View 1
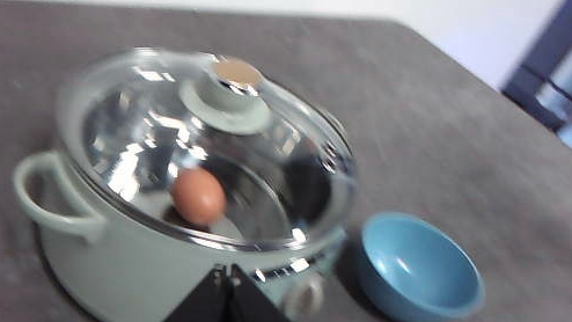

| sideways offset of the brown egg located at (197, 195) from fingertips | Left: 0.024 m |
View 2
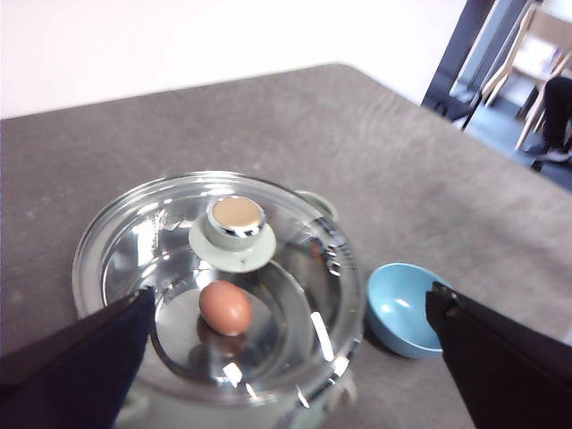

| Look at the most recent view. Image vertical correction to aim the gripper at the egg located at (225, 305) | Down |
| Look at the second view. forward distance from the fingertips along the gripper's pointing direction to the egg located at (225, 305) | 0.218 m |
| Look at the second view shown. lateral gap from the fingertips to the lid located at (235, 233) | Left: 0.044 m |
